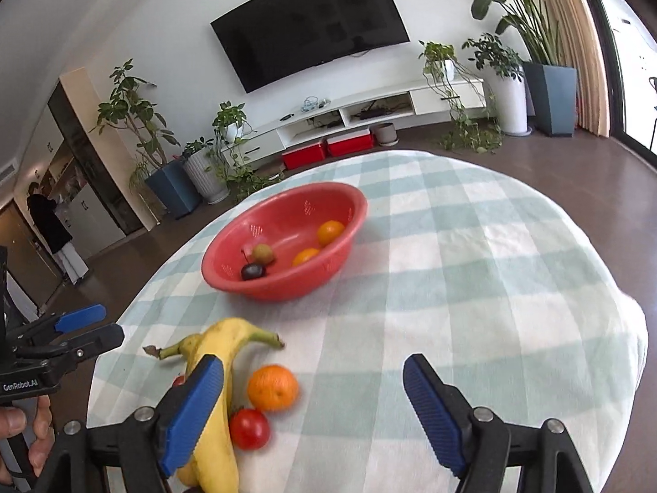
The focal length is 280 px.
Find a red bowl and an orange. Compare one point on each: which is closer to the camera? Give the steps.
Red bowl: pixel (284, 221), depth ≈ 37.1 cm
Orange: pixel (271, 386), depth ≈ 18.3 cm
Depths: 18.3 < 37.1
Answer: orange
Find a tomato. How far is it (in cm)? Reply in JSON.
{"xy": [249, 425], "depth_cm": 17.2}
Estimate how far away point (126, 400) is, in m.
0.27
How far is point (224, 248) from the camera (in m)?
0.33
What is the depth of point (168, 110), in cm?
194.4
